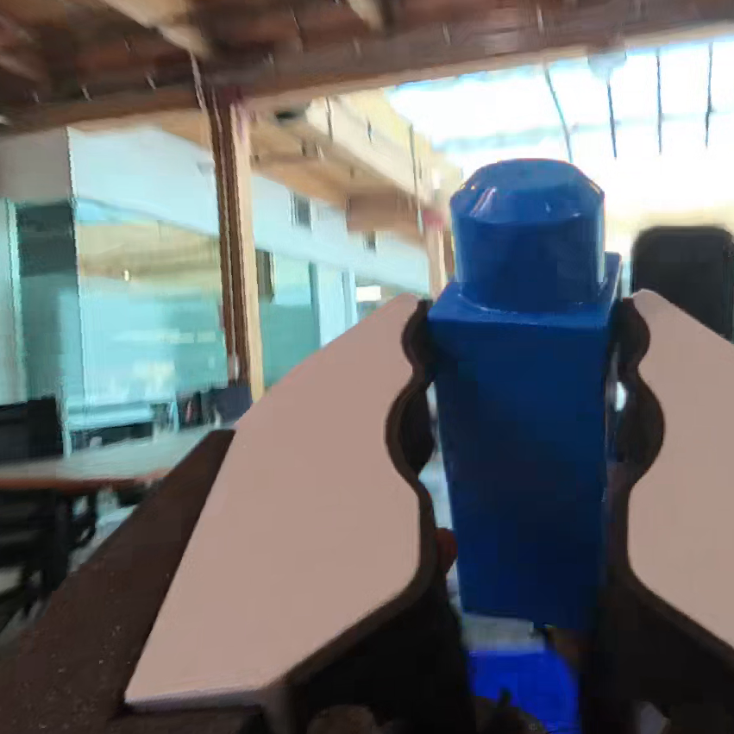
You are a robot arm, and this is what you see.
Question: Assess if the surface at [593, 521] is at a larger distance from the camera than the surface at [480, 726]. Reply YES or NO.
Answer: NO

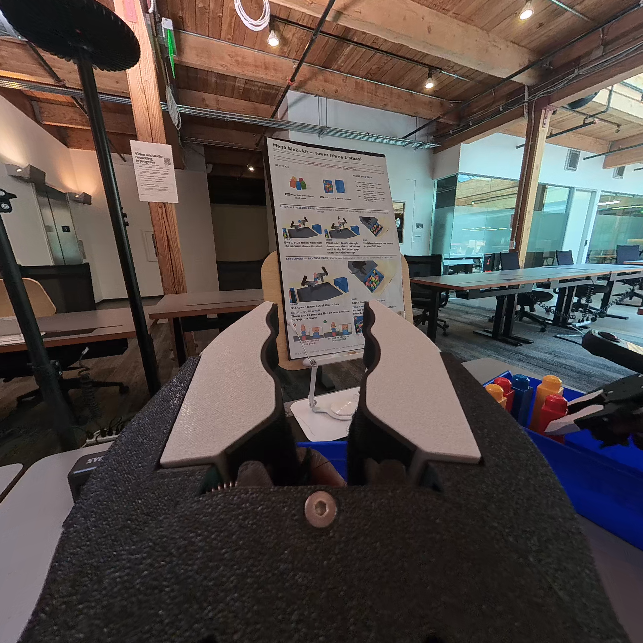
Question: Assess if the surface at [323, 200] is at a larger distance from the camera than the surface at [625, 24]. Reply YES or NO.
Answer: NO

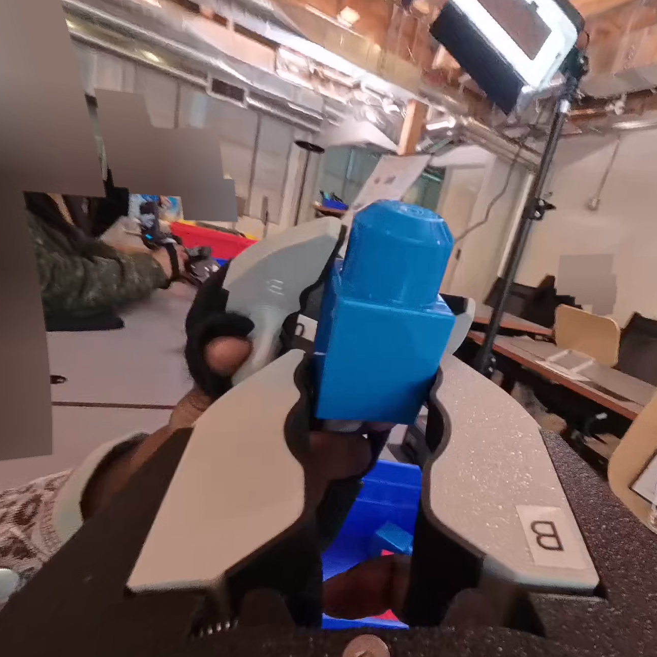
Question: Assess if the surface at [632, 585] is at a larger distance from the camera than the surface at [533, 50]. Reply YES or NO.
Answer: NO

